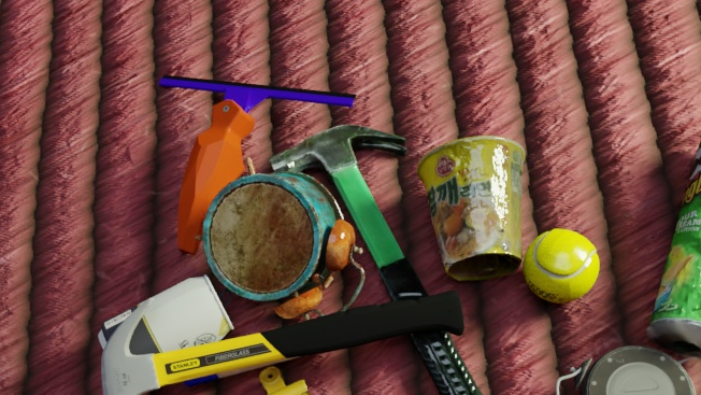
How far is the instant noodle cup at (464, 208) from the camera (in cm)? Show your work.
Edge pixels: (473, 136), (473, 281)
Actual span: about 13.3 cm
Apparent span = 281 - 136 = 145 px
Focal length: about 990 px
Distance from the camera = focal length * actual span / apparent span = 990 * 13.3 / 145 = 90.8 cm
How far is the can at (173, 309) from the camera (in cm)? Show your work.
Edge pixels: (101, 346), (216, 292)
Actual span: about 11.9 cm
Apparent span = sqrt((216 - 101)^2 + (346 - 292)^2) = 127 px
Distance from the camera = focal length * actual span / apparent span = 990 * 11.9 / 127 = 92.8 cm
